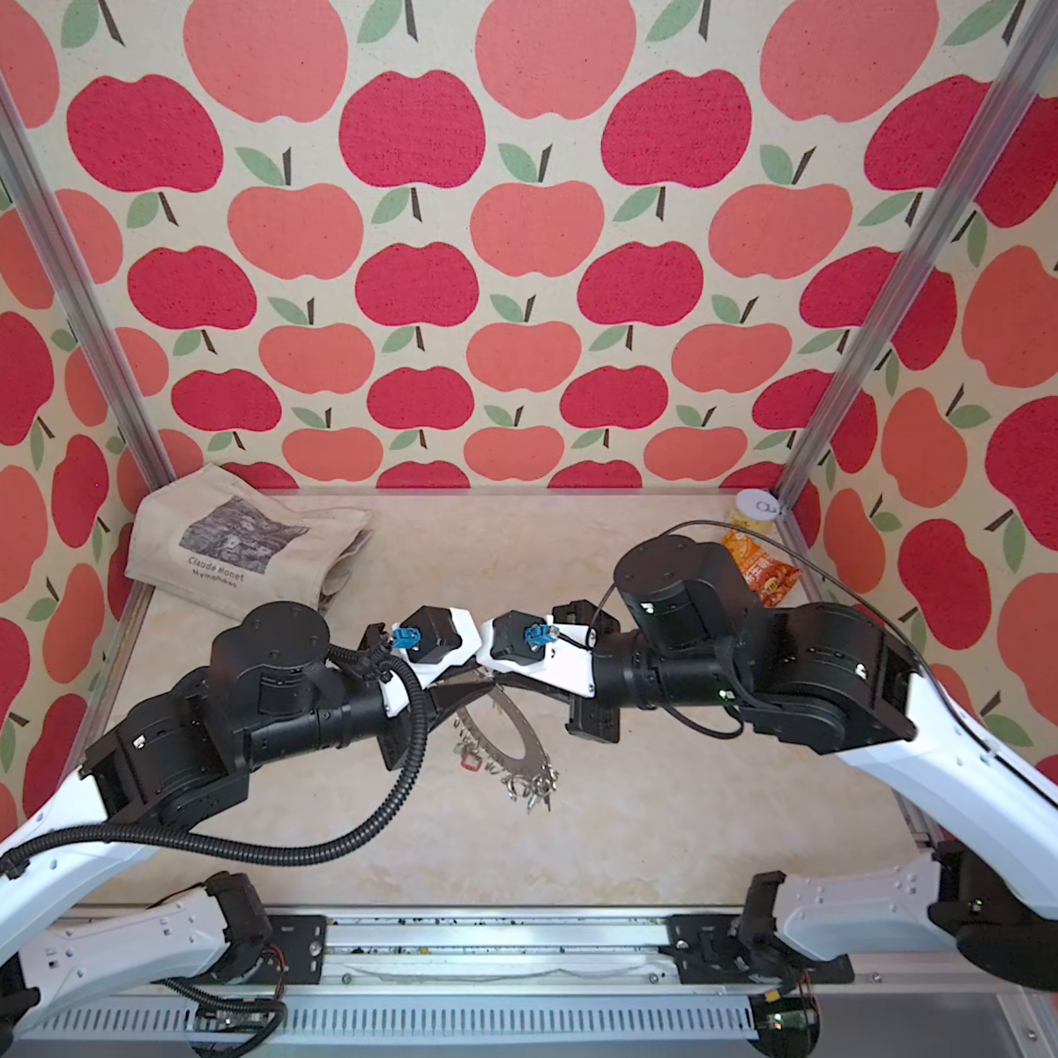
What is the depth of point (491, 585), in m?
1.109
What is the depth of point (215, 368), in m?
1.086
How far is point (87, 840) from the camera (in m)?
0.392
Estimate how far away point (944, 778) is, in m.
0.381
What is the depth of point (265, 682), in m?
0.401
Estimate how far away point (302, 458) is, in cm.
122.9
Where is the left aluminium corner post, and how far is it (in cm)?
(40, 206), 86.0 cm
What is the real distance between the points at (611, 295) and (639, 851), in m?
0.799
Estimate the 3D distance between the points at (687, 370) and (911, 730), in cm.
84.0
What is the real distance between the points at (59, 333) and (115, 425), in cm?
19.1
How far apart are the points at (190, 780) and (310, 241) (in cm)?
79.8
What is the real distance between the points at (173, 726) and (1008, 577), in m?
0.923
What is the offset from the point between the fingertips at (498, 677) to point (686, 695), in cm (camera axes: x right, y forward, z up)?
11.7, -12.5, 1.2
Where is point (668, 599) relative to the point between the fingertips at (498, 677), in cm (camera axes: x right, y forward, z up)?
8.8, -17.3, 8.1
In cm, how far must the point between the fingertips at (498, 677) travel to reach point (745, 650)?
22.3
